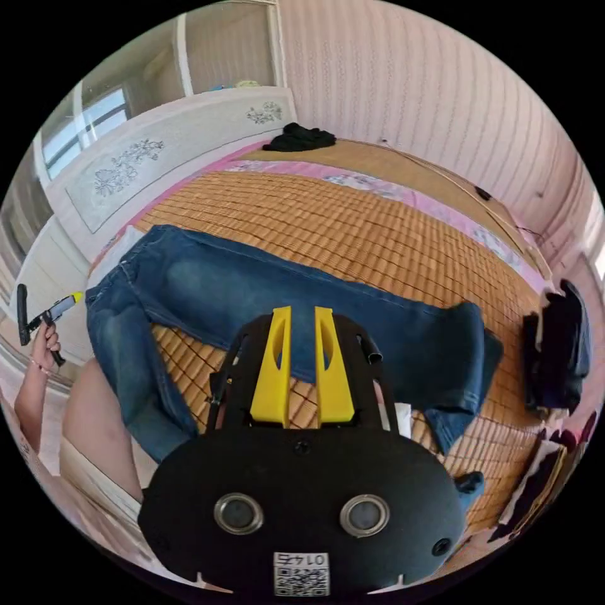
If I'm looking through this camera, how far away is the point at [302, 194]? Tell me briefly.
The point at [302, 194] lies at roughly 0.514 m from the camera.
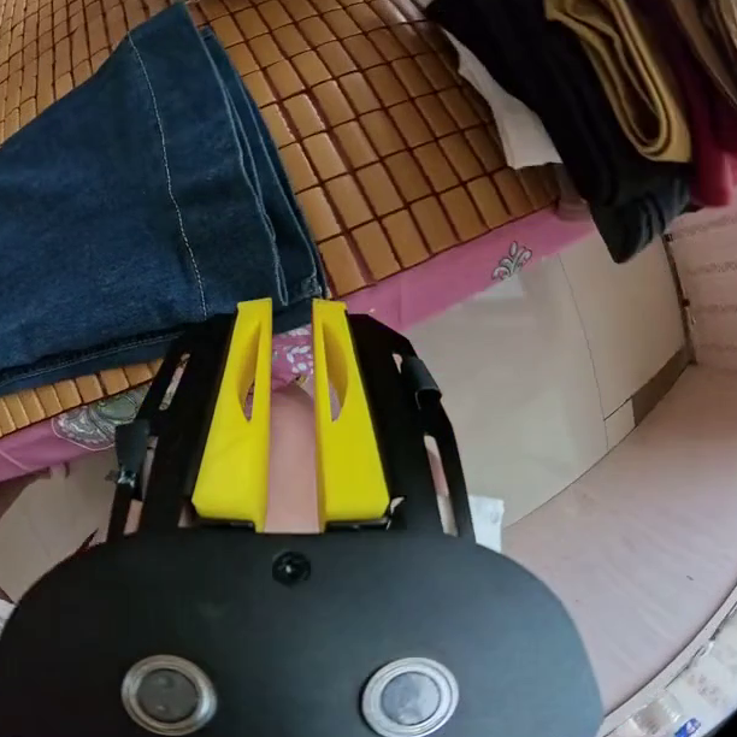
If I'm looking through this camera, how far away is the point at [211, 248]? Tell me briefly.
The point at [211, 248] lies at roughly 0.189 m from the camera.
